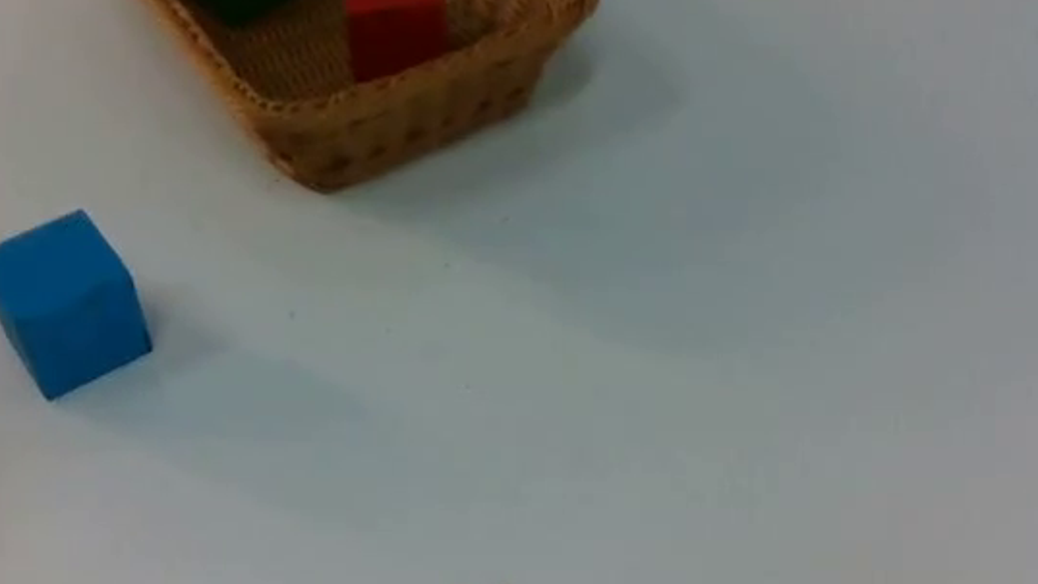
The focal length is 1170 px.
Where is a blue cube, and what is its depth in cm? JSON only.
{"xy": [62, 294], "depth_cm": 47.6}
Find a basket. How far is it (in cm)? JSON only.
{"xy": [333, 130], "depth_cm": 53.2}
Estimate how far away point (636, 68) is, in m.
0.65
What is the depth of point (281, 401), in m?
0.50
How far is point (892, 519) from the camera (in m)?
0.45
